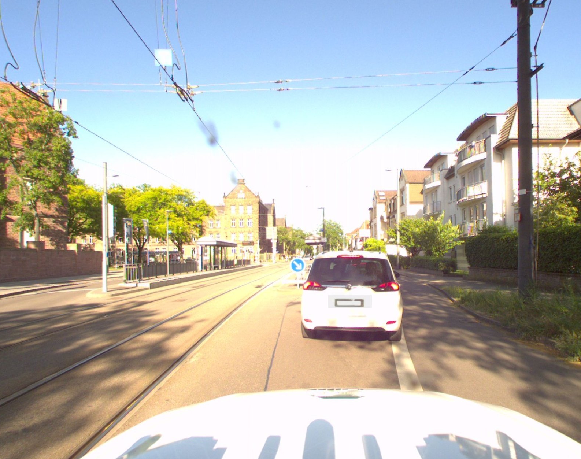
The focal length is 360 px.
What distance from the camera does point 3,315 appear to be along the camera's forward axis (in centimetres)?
1079

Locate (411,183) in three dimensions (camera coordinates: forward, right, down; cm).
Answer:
(4858, 1726, -630)

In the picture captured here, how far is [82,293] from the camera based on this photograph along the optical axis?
16411 mm

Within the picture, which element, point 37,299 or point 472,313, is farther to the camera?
point 37,299

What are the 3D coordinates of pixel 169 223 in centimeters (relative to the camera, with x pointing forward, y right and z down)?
(5391, -1704, -72)

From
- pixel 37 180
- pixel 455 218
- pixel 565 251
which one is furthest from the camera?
pixel 37 180

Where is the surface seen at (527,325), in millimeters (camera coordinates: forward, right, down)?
(5872, 4302, 1716)

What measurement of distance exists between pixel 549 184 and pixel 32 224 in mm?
40770

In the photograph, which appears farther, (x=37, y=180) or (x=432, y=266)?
(x=37, y=180)

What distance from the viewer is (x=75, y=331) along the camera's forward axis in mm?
8140

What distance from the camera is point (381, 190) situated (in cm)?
6838

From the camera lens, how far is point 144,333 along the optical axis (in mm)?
7576

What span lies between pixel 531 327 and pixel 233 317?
6616 mm

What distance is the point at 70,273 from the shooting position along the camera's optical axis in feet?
102

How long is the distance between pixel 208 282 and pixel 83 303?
30.6 ft

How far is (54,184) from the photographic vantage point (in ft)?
115

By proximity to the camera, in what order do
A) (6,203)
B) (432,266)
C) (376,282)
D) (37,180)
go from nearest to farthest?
1. (376,282)
2. (432,266)
3. (6,203)
4. (37,180)

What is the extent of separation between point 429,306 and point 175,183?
5560 centimetres

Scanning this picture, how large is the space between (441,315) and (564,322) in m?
3.73

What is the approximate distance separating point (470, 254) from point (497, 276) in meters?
2.76

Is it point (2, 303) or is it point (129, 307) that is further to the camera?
point (2, 303)

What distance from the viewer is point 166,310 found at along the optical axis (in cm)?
1070

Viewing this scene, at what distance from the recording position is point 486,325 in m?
7.21
